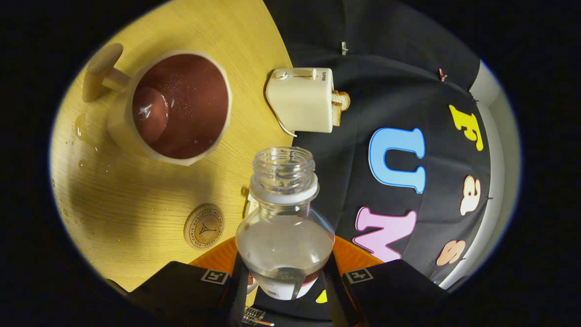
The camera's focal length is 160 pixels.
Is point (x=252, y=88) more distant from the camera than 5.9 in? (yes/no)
Yes.
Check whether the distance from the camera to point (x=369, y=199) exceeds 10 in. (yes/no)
Yes.
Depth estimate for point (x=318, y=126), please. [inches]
In this image, the depth of point (x=318, y=126) is roughly 18 in.
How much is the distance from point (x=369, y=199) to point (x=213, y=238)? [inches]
A string stretched from point (x=369, y=199) to point (x=213, y=238) would measure 23 in.
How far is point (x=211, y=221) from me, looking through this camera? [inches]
Point (x=211, y=221) has a depth from the camera of 9 in.
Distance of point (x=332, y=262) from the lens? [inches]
The camera is separated from point (x=332, y=262) by 3 in.
